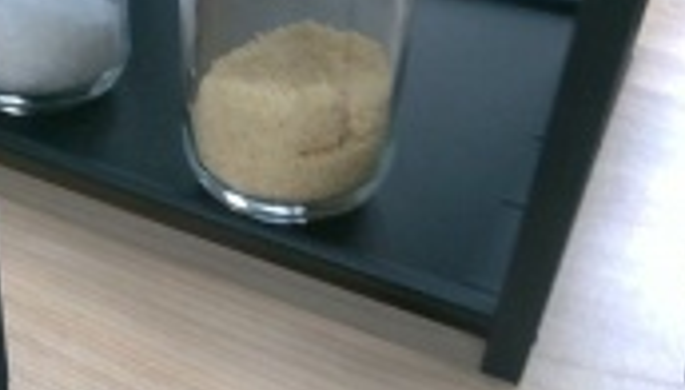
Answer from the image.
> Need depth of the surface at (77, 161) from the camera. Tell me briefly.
The distance between the lens and the surface at (77, 161) is 24.4 cm.
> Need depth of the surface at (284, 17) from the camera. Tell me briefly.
The distance between the lens and the surface at (284, 17) is 19.7 cm.
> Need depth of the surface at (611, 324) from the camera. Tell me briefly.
The distance between the lens and the surface at (611, 324) is 23.5 cm.
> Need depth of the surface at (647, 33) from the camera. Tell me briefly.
The distance between the lens and the surface at (647, 33) is 37.7 cm.
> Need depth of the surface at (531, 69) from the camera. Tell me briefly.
The distance between the lens and the surface at (531, 69) is 32.1 cm.
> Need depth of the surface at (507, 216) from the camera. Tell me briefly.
The distance between the lens and the surface at (507, 216) is 25.0 cm.
